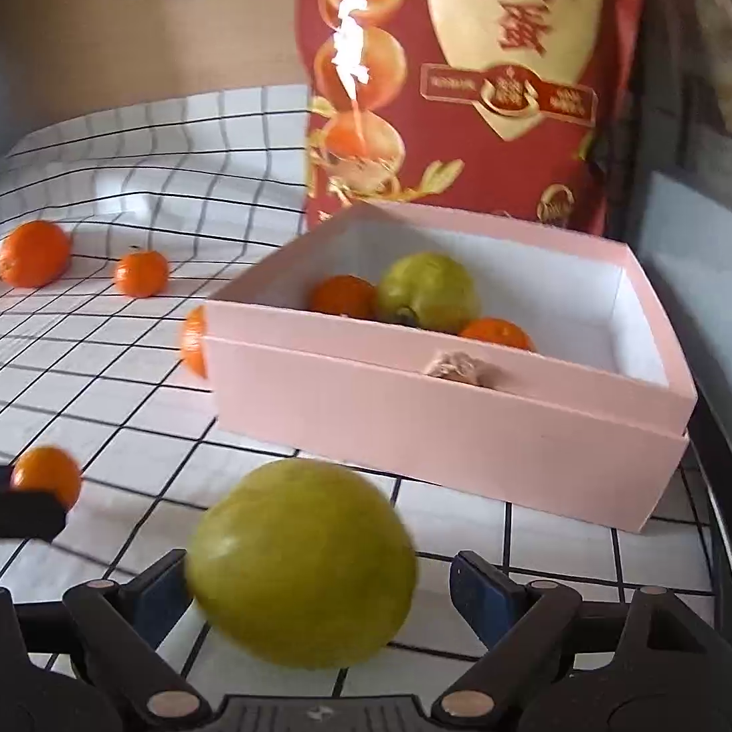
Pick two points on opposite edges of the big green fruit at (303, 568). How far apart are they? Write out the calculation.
Actual size ~ 4.9 cm
Edges: (242, 648), (371, 483)
Size in pixels = sqrt((371 - 242)**2 + (648 - 483)**2) = 209 px
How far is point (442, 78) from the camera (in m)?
0.26
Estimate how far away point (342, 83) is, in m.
0.31
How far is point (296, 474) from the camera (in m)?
0.12
